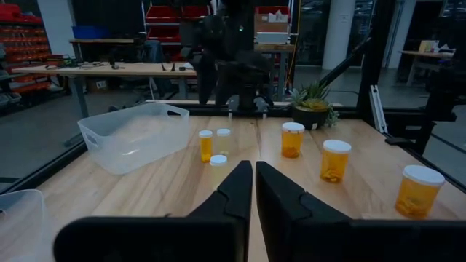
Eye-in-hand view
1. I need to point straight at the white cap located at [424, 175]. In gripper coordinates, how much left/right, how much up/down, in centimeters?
Right by 25 cm; down by 11 cm
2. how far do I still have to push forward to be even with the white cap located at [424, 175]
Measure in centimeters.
Approx. 19 cm
